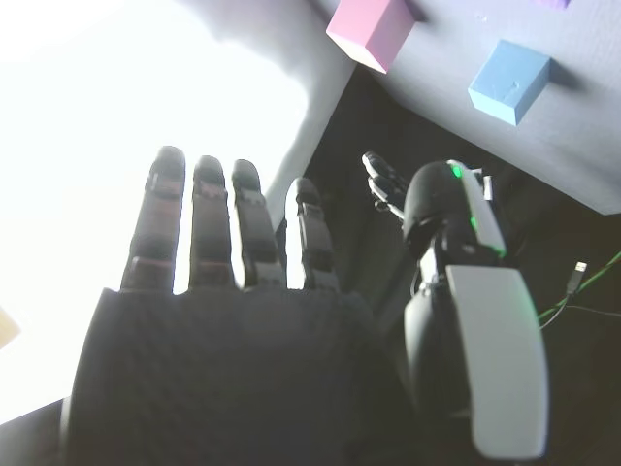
Query: Report the depth value at pixel (119, 195). No need to be exact.
Result: About 595 millimetres.
Query: What is the distance between the camera and pixel (384, 117)? No need to be exact.
Result: About 1056 millimetres.
Query: For pixel (353, 35) and pixel (212, 142), whose distance to the camera is larger?
Result: Pixel (212, 142).
Query: I need to know which of pixel (527, 248) and pixel (412, 23) is farther from the camera.
Result: Pixel (527, 248).
Query: How far is pixel (212, 142) to pixel (527, 248)? No need to be exact.
Result: About 868 millimetres.
Query: Tell me the distance from the viewpoint to pixel (527, 197). No need to be exact.
Result: About 893 millimetres.
